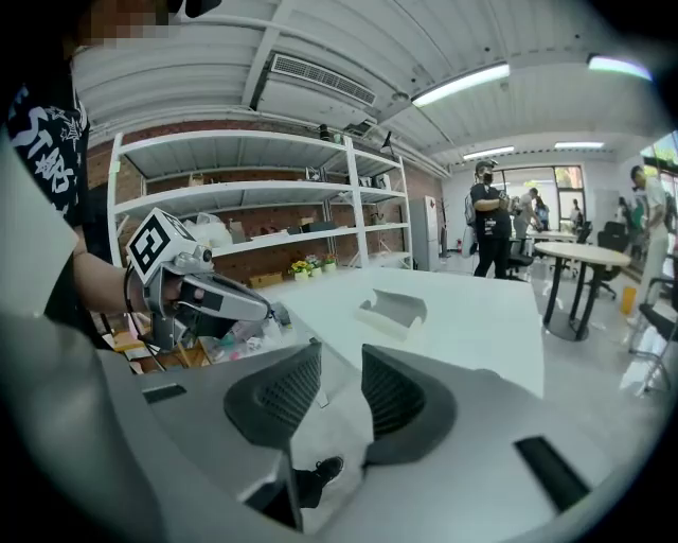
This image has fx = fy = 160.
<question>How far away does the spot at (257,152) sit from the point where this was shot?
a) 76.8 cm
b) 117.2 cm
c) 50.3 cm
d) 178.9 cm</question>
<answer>b</answer>
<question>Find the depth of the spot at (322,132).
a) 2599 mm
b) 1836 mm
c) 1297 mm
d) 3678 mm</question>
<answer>c</answer>
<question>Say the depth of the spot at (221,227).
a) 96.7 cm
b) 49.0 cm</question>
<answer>a</answer>
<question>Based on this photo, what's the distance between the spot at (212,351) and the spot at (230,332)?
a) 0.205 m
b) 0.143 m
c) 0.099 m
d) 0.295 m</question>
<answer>d</answer>
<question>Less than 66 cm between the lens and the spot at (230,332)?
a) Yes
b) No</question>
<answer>b</answer>
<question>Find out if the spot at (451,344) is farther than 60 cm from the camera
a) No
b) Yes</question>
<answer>a</answer>
